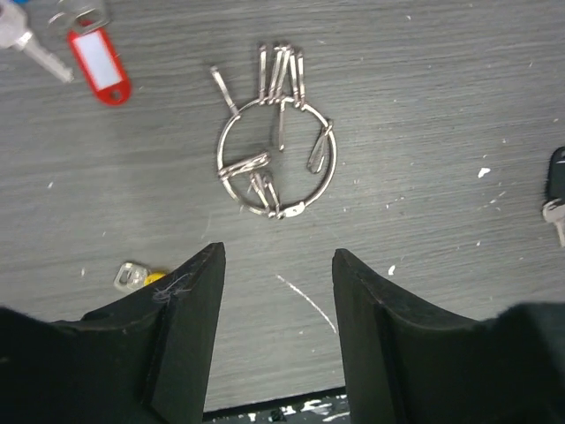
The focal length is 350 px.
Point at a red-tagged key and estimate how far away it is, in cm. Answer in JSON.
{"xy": [93, 49], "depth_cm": 20.2}
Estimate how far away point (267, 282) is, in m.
0.27
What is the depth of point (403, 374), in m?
0.06
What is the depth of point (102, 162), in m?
0.23
